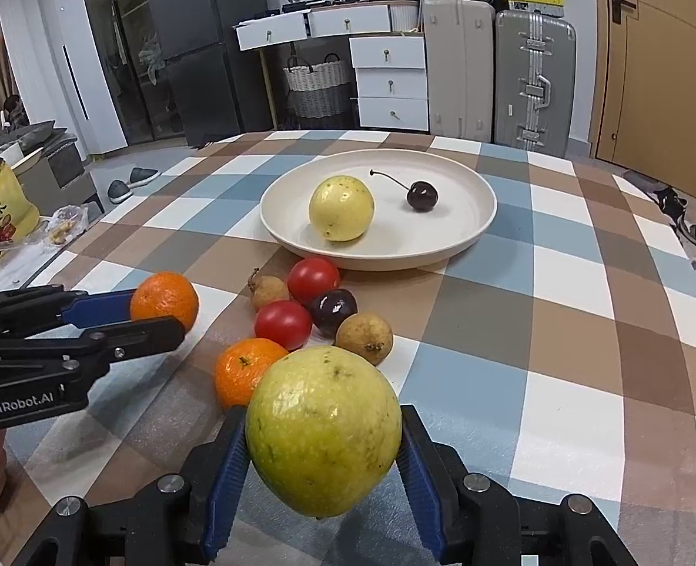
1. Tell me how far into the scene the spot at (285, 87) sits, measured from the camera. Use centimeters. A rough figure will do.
195cm
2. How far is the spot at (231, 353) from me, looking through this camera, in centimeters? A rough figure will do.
17cm
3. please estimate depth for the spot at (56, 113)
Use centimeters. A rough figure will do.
230cm
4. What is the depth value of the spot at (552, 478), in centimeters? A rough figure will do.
13cm
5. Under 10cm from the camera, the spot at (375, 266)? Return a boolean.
false
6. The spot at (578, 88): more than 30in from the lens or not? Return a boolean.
true
